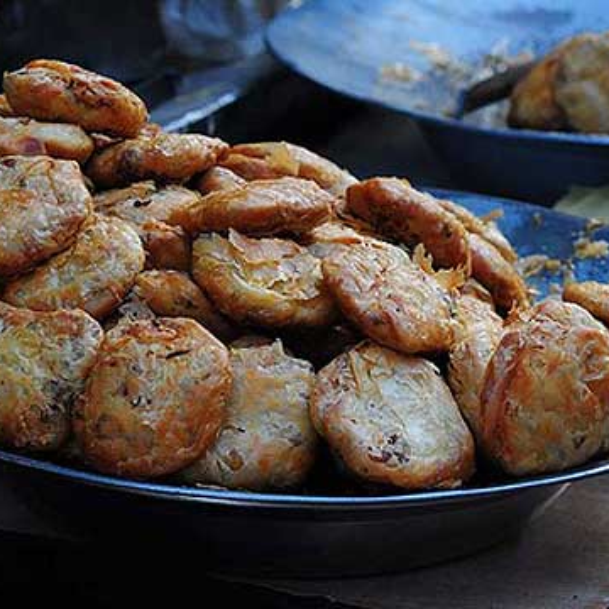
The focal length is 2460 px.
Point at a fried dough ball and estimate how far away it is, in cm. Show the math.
Position in the image: (555, 391)
Edge pixels: (511, 474), (592, 318)
Span in the image = sqrt((592 - 511)**2 + (474 - 318)**2) = 176 px
Actual span ~ 7.5 cm
Distance = focal length * actual span / span in the image = 2460 * 7.5 / 176 = 104.8 cm
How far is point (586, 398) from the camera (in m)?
1.051
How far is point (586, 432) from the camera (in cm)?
105.0
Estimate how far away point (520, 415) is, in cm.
104.4
